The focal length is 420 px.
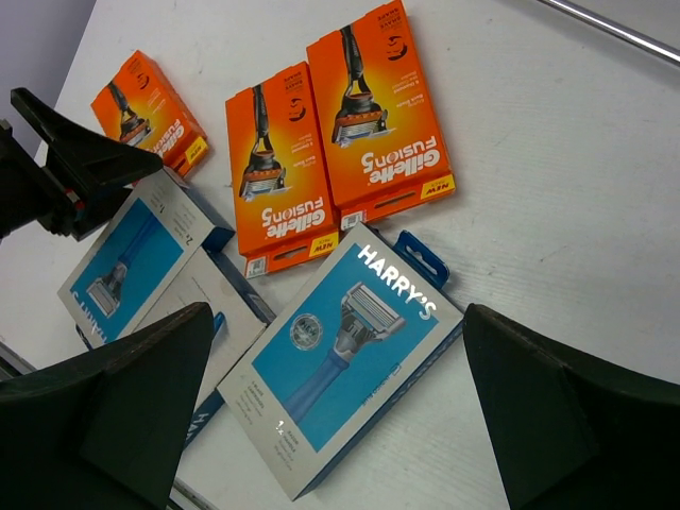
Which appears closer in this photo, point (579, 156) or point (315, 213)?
point (579, 156)

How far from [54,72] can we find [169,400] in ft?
2.50

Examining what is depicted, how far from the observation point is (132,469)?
94mm

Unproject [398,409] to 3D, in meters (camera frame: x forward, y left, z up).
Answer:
(0.320, -0.047, -0.120)

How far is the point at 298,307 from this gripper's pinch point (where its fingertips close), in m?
0.19

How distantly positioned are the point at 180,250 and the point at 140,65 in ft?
0.89

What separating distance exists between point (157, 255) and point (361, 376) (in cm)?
24.6

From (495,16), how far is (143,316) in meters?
0.42

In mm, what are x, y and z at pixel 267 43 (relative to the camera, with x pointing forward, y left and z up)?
(466, 79, 236)

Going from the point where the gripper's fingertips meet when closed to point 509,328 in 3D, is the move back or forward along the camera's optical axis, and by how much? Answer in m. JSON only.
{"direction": "back", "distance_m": 0.038}

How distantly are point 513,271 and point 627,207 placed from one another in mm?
85

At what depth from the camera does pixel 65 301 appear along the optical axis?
458 millimetres

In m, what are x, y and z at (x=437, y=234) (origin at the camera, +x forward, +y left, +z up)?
(0.336, -0.080, 0.015)

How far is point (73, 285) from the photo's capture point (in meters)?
0.46

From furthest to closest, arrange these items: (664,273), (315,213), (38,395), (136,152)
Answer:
(136,152)
(315,213)
(664,273)
(38,395)

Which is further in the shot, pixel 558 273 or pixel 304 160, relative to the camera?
pixel 304 160

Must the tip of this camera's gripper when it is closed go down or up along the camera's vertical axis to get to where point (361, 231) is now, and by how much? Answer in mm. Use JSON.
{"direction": "up", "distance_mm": 36}

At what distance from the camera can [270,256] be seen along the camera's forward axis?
1.246 ft

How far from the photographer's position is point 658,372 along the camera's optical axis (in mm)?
258

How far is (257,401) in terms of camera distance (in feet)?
1.09

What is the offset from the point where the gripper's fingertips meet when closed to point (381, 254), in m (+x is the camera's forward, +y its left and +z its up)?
(0.167, -0.036, 0.018)

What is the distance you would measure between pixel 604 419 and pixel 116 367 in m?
0.09

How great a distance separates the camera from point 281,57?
0.45 m

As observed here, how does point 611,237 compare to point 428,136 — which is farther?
point 428,136

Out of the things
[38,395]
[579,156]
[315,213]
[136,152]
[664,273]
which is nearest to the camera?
[38,395]

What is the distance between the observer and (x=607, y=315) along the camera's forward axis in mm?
275

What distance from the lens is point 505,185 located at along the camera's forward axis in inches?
12.66
